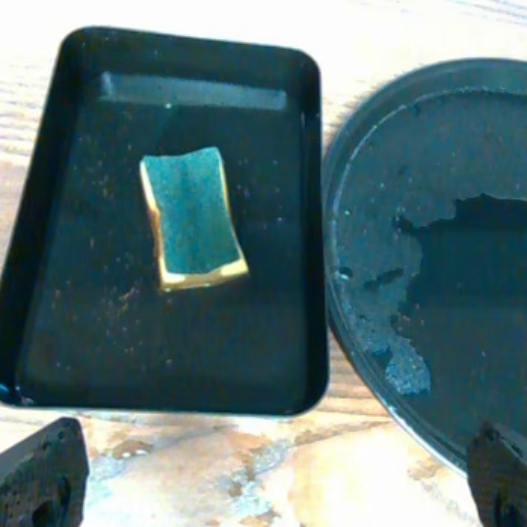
**How far do the arm's fingertips sit from the sponge, in cm?**
23.3 centimeters

**Compute the lateral displacement of the rectangular tray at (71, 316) from the center of the fingertips. (in cm)**
Left by 12.9 centimeters

**How far is the rectangular tray from where the picture was taken, in cm?**
30.5 centimeters

